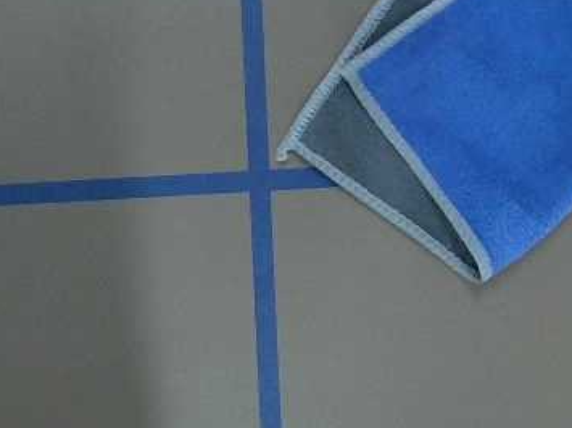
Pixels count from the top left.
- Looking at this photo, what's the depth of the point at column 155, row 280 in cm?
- approximately 35 centimetres
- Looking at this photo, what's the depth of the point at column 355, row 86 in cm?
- approximately 35 centimetres
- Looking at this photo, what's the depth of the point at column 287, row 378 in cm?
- approximately 36 centimetres
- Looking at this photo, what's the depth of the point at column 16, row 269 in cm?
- approximately 35 centimetres
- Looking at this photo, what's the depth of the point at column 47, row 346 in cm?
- approximately 35 centimetres
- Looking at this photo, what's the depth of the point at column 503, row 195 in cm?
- approximately 35 centimetres
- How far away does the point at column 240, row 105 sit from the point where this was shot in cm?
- approximately 35 centimetres
